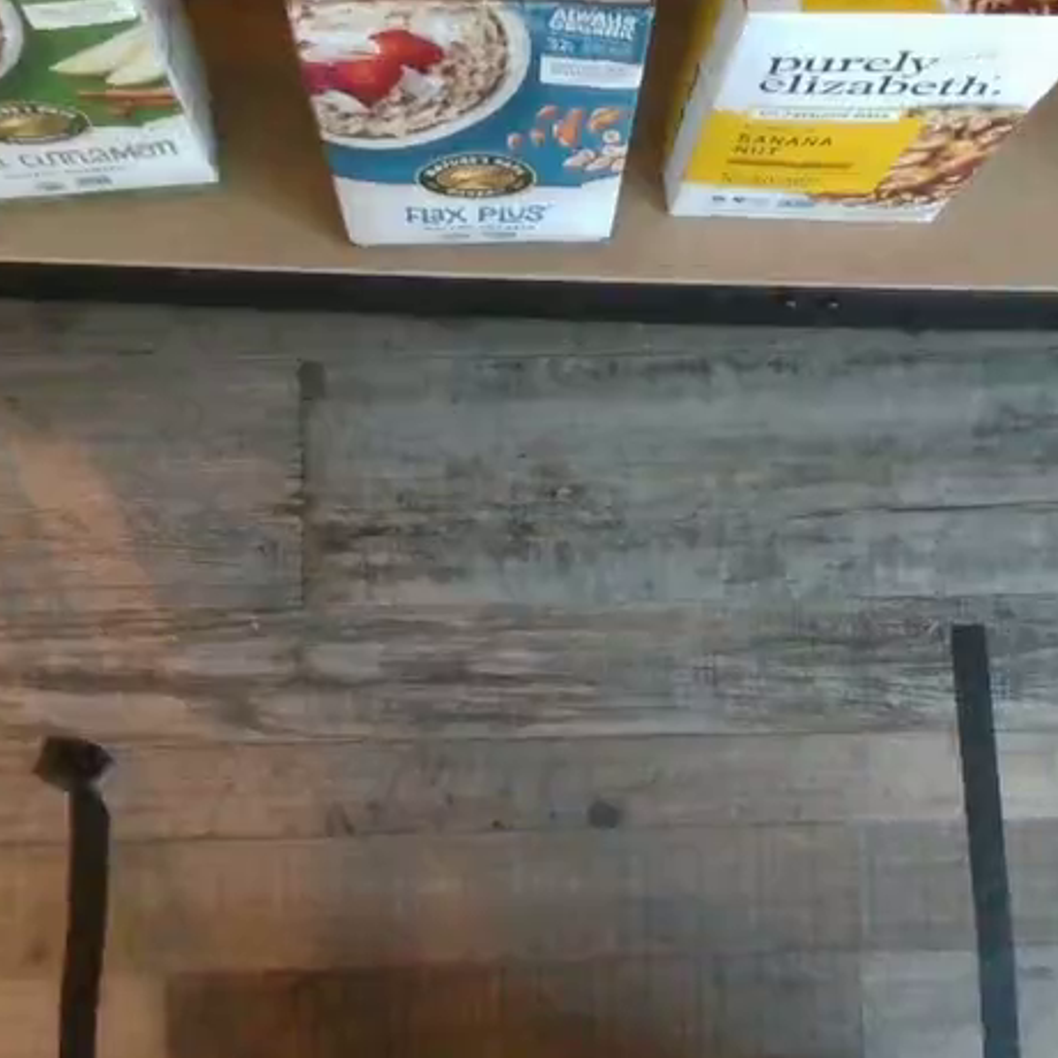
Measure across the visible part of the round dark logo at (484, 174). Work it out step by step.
Actual size ≈ 4.8 cm
Opposite edges: (419, 174), (534, 174)
Size in pixels = 534 - 419 = 115 px
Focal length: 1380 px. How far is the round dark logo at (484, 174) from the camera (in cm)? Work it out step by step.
Depth = focal length × actual size / size in pixels = 1380 × 4.8 / 115 = 57.6 cm
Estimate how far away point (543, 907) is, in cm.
70.9
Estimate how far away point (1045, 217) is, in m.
0.686
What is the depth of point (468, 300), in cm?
70.9
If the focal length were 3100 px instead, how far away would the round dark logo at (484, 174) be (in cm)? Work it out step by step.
Depth = focal length × actual size / size in pixels = 3100 × 4.8 / 115 = 129.4 cm
